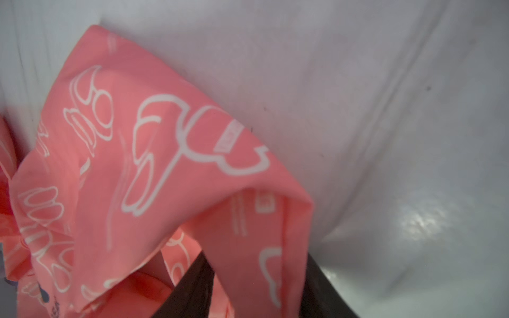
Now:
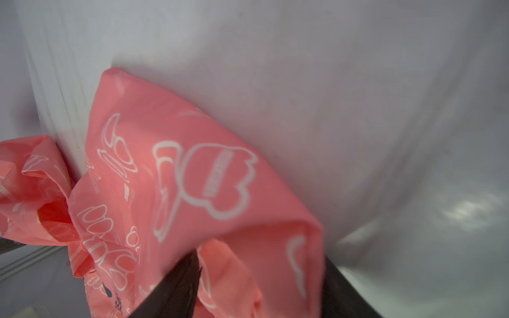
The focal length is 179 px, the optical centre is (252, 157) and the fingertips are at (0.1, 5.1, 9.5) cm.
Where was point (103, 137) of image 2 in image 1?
[75, 93]
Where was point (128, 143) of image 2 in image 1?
[114, 97]
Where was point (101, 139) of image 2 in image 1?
[73, 95]
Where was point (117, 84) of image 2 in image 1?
[101, 38]
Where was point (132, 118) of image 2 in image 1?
[119, 69]
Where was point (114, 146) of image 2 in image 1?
[93, 102]
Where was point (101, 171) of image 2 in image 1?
[59, 141]
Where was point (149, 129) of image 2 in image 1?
[141, 81]
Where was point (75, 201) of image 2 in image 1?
[20, 179]
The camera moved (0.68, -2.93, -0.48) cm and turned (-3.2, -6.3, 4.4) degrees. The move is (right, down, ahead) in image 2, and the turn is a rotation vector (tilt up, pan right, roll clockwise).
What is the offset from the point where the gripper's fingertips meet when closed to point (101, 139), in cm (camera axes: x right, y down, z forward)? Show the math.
In image 1: (73, 95)
Lens distortion: small
With the camera's turn undone = (73, 95) rotated by (3.2, 6.3, -4.4) degrees = (102, 102)
Shift in y = 102 - 139 = -37 px
Pixels from centre = 102 - 157 = -55 px
Depth = (focal length * move down - pixels from centre * move ahead) / shift = (179 * (-2.93) - (-55) * (-0.48)) / (-37) = (-524.47 - 26.4) / (-37) = -550.87 / (-37) = 14.9 cm
Right of the camera = (x - centre x) * depth / focal length = (101 - 252) * 14.9 / 179 = -12.6 cm
Down from the camera = (y - centre y) * depth / focal length = (139 - 157) * 14.9 / 179 = -1.5 cm
Offset = (right, down, depth) - fingertips = (-12.6, -1.5, 14.9) - (0.1, 5.1, 9.5) = (-12.7, -6.6, 5.4) cm
Between the fingers? no
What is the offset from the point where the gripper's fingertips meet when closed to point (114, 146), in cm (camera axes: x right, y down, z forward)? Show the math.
In image 1: (93, 102)
Lens distortion: small, but non-square pixels can throw off triangulation
Depth by eye: about 12.8 cm
Right of the camera = (x - centre x) * depth / focal length = (114 - 252) * 12.8 / 179 = -9.9 cm
Down from the camera = (y - centre y) * depth / focal length = (146 - 157) * 12.8 / 179 = -0.8 cm
Offset = (right, down, depth) - fingertips = (-9.9, -0.8, 12.8) - (0.1, 5.1, 9.5) = (-10.0, -5.9, 3.3) cm
Between the fingers? no
